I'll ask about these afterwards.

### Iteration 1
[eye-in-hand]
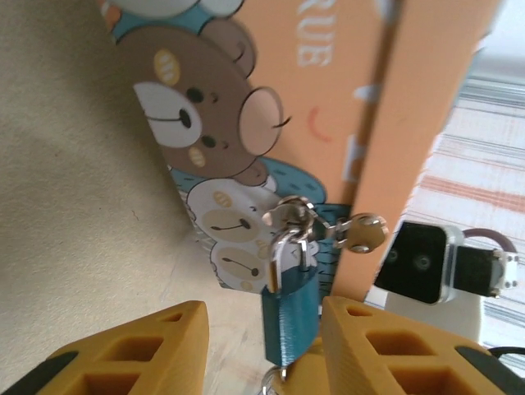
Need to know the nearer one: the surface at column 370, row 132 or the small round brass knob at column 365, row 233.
Of the surface at column 370, row 132 and the small round brass knob at column 365, row 233, the camera is closer to the surface at column 370, row 132.

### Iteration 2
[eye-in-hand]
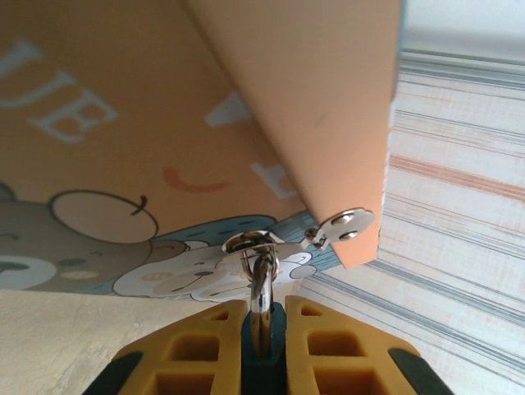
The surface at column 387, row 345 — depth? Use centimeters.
From where the picture was taken, the surface at column 387, row 345 is about 6.4 cm away.
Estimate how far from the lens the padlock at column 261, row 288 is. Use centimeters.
The distance between the camera and the padlock at column 261, row 288 comes out to 7.4 cm.
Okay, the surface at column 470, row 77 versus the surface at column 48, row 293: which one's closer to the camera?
Comparing the surface at column 470, row 77 and the surface at column 48, row 293, the smaller distance from the camera belongs to the surface at column 48, row 293.
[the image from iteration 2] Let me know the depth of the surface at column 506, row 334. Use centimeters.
In camera coordinates, the surface at column 506, row 334 has a depth of 57.4 cm.
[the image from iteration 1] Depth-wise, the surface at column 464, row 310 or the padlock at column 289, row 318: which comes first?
The nearer to the camera, of the surface at column 464, row 310 and the padlock at column 289, row 318, is the padlock at column 289, row 318.
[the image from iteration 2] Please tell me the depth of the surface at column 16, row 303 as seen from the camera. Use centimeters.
The surface at column 16, row 303 appears at a camera distance of 14.7 cm.
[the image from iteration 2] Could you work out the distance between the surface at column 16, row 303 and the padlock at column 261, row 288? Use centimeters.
Between the surface at column 16, row 303 and the padlock at column 261, row 288, the distance is 13.8 cm.
